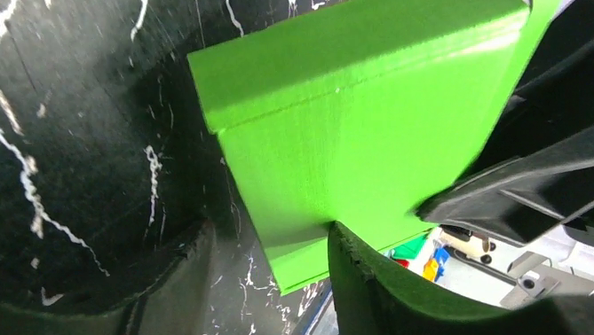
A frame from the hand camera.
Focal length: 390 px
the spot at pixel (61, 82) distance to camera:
7.5 centimetres
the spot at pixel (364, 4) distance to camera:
9.9 centimetres
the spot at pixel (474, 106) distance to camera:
12.0 centimetres
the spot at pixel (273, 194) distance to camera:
11.4 centimetres
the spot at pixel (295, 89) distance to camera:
8.6 centimetres
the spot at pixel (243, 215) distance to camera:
17.5 centimetres
